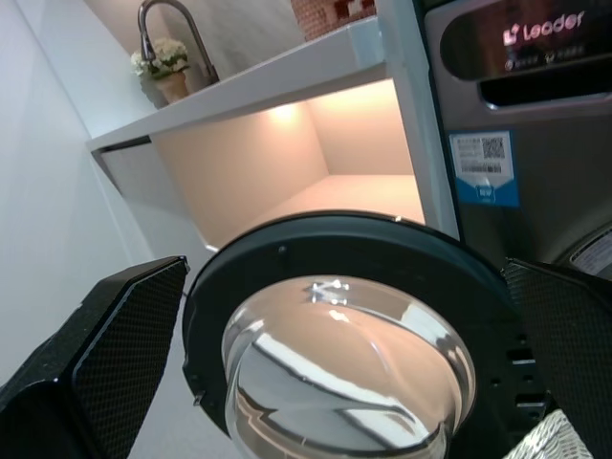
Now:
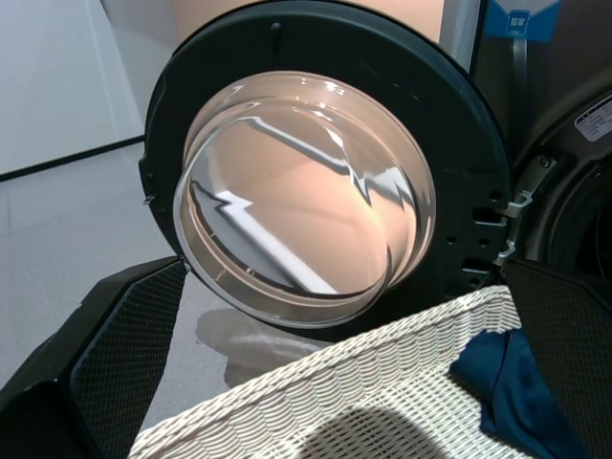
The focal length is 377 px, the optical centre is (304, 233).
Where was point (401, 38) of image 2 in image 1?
[392, 235]
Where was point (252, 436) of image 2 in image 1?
out of view
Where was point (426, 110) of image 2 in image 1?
[433, 284]
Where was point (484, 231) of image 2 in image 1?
[524, 369]
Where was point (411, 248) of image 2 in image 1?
[460, 401]
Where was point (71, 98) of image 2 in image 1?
[98, 272]
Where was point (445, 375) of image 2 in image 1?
out of view
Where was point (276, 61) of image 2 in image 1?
[289, 272]
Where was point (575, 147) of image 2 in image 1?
hidden
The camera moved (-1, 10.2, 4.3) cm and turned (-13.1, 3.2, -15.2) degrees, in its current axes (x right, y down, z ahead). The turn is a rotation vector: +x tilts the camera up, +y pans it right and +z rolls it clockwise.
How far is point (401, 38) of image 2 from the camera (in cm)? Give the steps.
Same point in image 1: (392, 235)
Lens distortion: small
Without the rotation = (392, 235) rotated by (13.1, -3.2, 15.2) degrees = (379, 170)
Disparity in y = 170 − 38 = 132 px
Pixels from centre = 170 − 233 = -63 px
Depth = (focal length × move down − pixels from centre × move ahead) / disparity = (377 × 10.2 − (-63) × 4.3) / 132 = (3845.4 − (-270.9)) / 132 = 4116.3 / 132 = 31.2 cm
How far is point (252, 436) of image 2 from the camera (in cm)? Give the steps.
Same point in image 1: out of view, so can't triangulate
Estimated depth ≈ 29.9 cm
